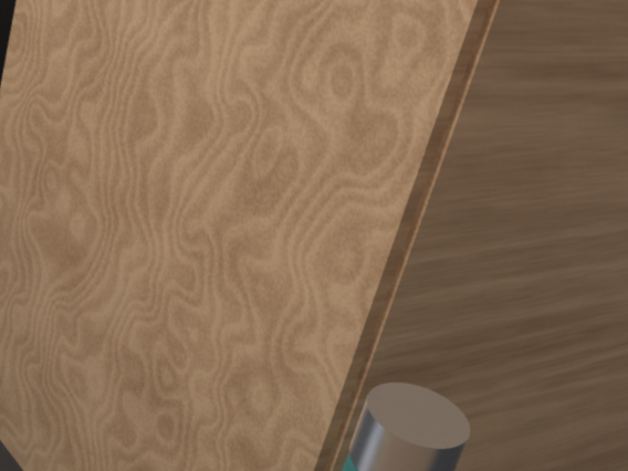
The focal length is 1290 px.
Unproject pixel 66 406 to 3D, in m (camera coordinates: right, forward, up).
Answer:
(-0.117, 0.609, -0.081)

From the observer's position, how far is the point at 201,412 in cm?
52.6

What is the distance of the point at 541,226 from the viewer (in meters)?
0.48

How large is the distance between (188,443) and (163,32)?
17.0cm

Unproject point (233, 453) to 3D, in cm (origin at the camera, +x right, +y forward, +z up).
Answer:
(-3.2, 51.2, -8.7)

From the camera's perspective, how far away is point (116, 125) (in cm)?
55.5

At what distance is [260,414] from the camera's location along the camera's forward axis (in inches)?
19.56

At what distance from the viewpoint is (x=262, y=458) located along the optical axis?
0.50m

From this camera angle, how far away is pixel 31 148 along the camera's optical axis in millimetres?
612

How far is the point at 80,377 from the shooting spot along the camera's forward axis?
597 mm

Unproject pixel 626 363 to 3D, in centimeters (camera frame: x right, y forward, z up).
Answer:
(14.1, 58.4, -5.8)

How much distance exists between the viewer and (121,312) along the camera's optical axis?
0.56m

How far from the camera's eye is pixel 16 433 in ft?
2.13
